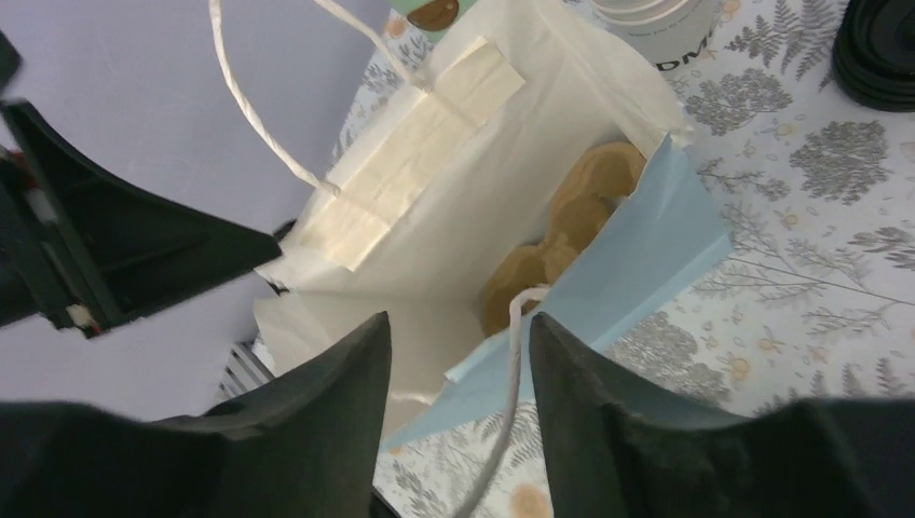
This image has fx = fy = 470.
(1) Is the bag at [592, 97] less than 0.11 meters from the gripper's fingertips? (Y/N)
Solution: N.
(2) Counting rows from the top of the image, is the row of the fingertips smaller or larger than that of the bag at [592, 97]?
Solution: Larger.
